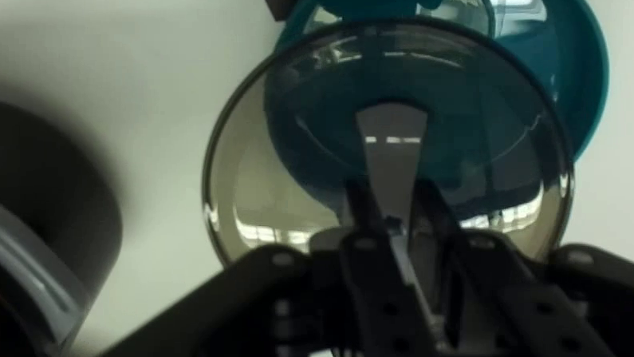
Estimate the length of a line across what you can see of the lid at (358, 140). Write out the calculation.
Actual span ≈ 10.4 cm
Edges: (210, 143), (564, 136)
Span in the image = √((564 − 210)² + (143 − 136)²) = 354 px
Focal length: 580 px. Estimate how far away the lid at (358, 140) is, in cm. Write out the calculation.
Depth = focal length × actual span / span in the image = 580 × 10.4 / 354 = 17.0 cm
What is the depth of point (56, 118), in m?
0.254
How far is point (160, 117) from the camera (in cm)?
24.8
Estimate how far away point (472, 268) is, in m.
0.118
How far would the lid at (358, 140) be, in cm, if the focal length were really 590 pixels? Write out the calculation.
Depth = focal length × actual span / span in the image = 590 × 10.4 / 354 = 17.3 cm
